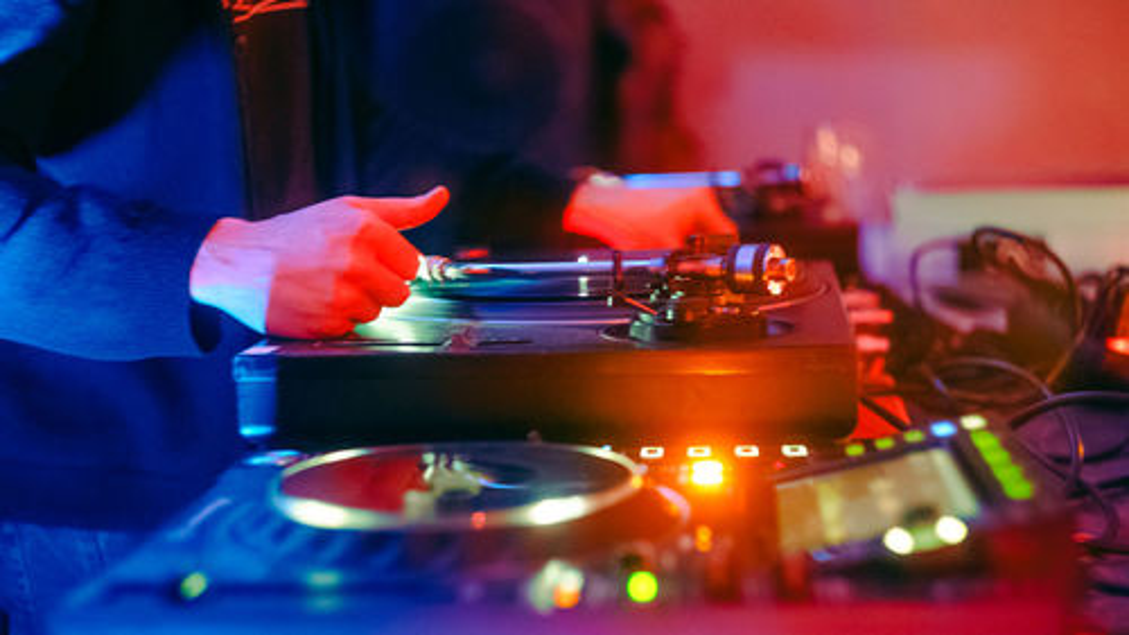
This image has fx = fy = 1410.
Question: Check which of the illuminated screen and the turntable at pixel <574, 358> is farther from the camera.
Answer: My answer is the turntable.

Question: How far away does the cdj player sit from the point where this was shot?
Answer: 69 cm or so.

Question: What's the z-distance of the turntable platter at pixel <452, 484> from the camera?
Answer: 76 cm, roughly.

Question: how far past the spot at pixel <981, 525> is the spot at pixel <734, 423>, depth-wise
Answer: About 24 cm further away.

